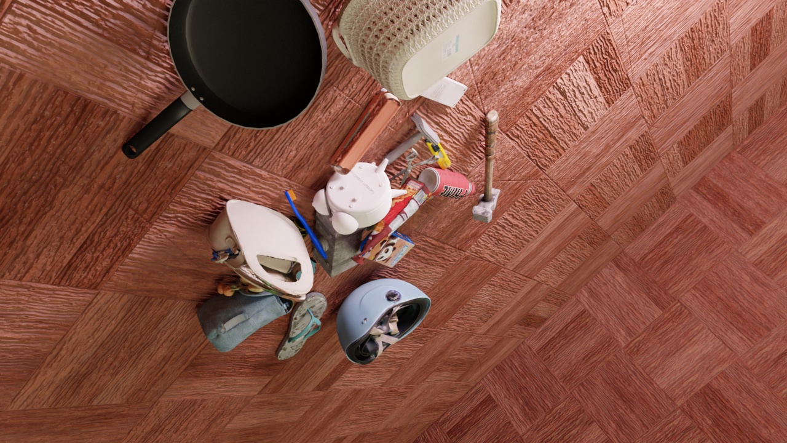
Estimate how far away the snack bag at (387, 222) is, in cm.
115.1
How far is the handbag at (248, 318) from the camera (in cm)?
116.1
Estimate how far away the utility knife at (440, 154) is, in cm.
126.0
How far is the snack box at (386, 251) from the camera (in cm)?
140.2
